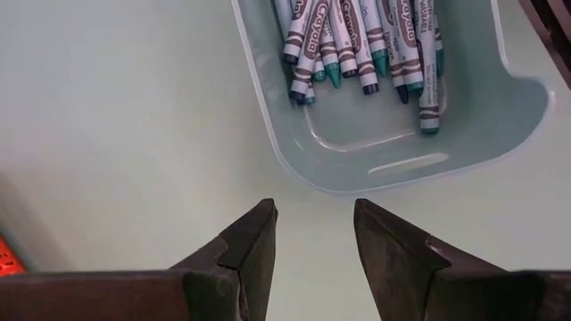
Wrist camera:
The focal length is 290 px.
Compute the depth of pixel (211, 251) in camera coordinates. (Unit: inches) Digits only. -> 2.6
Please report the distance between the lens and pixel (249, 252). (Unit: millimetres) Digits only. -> 66
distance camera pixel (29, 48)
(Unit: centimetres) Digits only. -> 18.2
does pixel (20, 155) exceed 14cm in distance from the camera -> Yes.
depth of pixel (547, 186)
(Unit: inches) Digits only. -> 6.2
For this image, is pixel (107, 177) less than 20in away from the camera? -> Yes.
